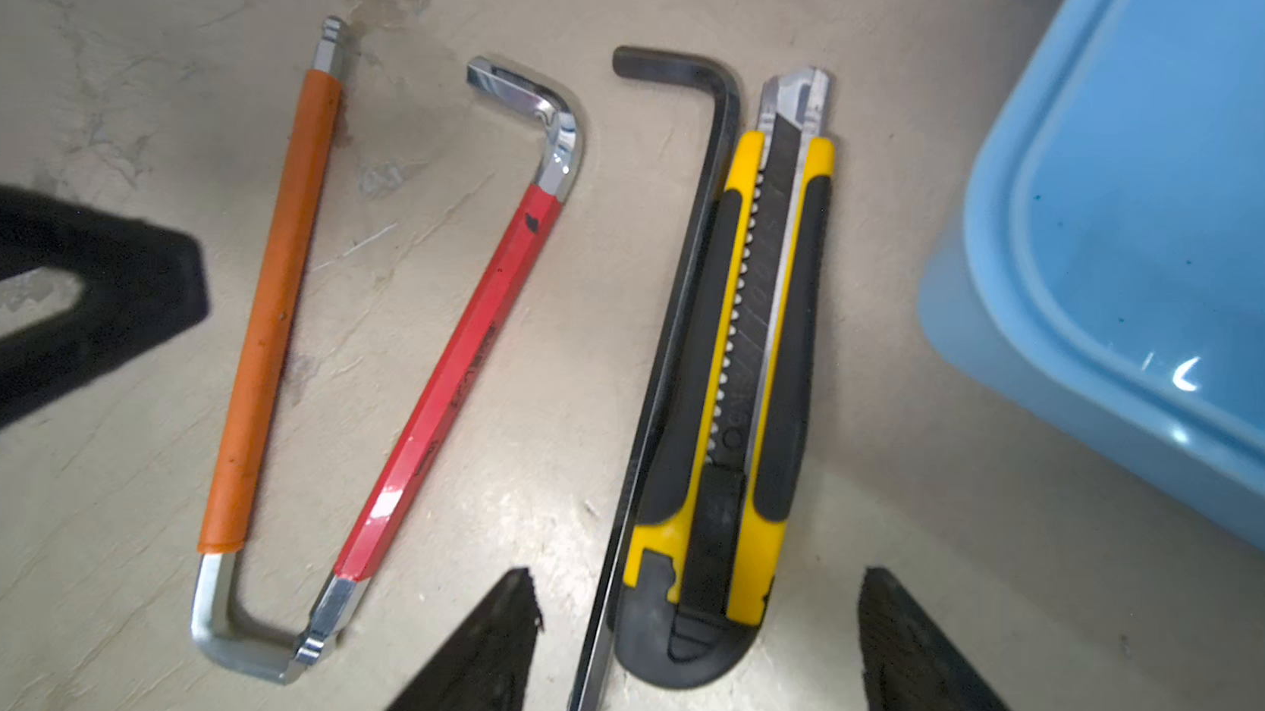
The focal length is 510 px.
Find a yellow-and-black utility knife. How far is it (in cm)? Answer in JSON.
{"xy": [707, 534], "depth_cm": 13.0}
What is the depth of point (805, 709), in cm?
13.6
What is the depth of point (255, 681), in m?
0.17
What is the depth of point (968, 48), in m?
0.15
